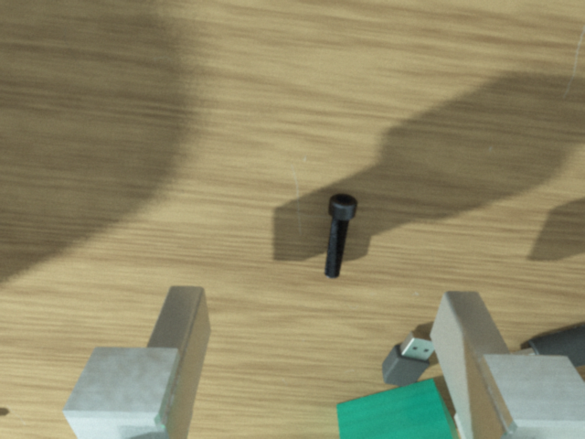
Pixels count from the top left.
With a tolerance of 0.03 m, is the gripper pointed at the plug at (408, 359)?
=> Nope
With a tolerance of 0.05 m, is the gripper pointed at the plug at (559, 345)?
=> Nope
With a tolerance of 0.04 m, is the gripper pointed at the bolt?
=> Yep
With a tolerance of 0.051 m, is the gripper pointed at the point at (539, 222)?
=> Nope
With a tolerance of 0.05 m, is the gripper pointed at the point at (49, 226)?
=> Nope
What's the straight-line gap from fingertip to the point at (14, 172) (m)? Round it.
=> 0.11
